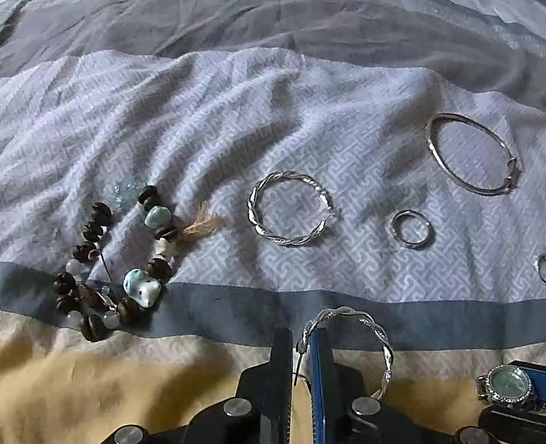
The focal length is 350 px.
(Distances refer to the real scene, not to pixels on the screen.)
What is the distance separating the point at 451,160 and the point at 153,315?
0.18 m

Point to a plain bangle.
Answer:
[472, 154]

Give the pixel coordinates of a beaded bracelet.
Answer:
[118,259]

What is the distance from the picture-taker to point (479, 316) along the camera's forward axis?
0.456ft

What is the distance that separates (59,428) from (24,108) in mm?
215

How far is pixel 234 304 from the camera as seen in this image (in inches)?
5.41

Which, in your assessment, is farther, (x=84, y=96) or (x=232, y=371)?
(x=84, y=96)

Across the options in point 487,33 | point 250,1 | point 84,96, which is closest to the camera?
point 84,96

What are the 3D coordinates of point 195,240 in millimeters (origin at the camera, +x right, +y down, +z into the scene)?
(-34, 8, 151)

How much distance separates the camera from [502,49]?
0.31m

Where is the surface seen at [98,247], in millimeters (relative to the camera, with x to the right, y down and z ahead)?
(-80, 11, 147)

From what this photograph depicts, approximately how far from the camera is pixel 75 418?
0.10 m

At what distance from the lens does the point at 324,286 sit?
146 millimetres

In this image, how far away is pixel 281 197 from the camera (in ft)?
0.55

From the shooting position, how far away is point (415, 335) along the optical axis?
5.38 inches

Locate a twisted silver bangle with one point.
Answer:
[372,332]

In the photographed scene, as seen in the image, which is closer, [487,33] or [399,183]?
[399,183]

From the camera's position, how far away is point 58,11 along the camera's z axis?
0.969 feet

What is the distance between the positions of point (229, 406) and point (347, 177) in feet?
0.42

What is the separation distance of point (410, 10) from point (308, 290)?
0.35 meters
